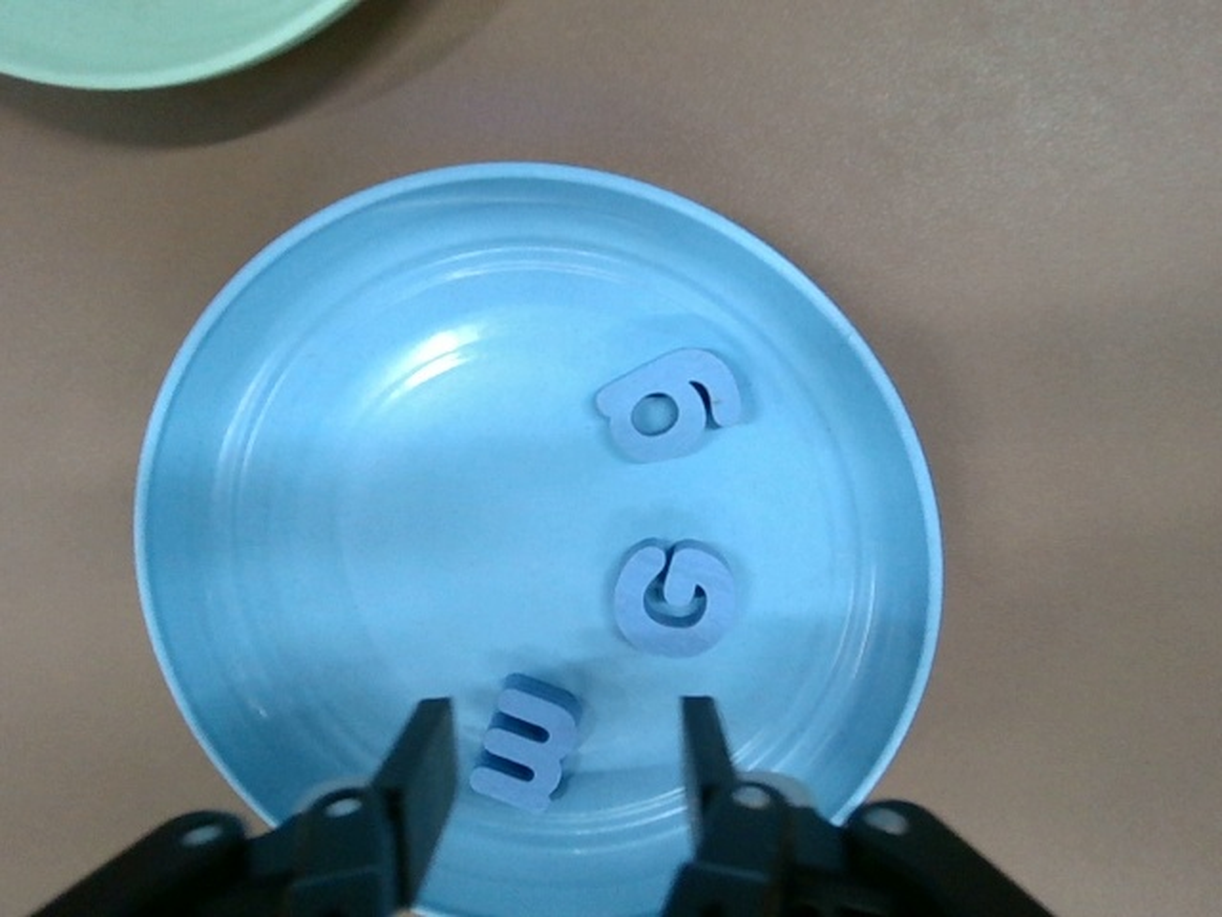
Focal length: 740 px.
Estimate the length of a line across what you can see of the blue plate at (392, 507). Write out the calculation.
Physical span ≈ 19.2 cm
Edge pixels: (136, 540), (938, 540)
Span in the image = 938 - 136 = 802 px
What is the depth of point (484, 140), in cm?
18.6
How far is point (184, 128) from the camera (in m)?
0.192
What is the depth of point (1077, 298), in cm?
18.2
